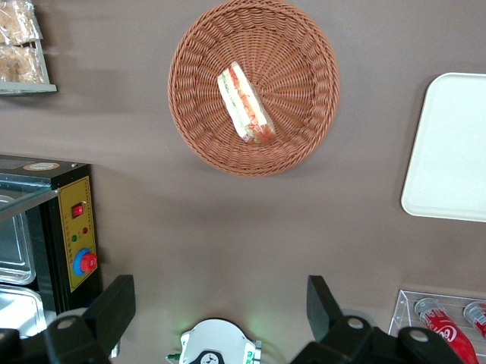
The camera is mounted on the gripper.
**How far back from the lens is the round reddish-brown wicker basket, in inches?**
21.5

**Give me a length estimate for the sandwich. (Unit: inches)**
5.8

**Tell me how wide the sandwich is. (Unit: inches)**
2.1

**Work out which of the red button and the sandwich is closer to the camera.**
sandwich

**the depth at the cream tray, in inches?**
21.3

